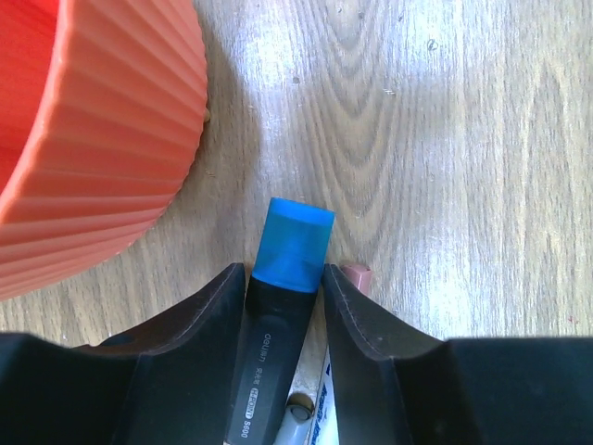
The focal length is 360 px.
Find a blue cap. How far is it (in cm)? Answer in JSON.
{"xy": [295, 243], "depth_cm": 13.8}
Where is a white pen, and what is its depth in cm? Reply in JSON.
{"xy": [319, 407], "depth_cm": 15.5}
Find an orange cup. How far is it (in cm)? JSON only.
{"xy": [93, 139], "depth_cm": 7.3}
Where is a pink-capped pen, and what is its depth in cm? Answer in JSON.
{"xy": [356, 272], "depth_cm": 14.7}
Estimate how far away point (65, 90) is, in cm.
6.1
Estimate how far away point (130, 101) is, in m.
0.080
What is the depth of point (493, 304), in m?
0.149
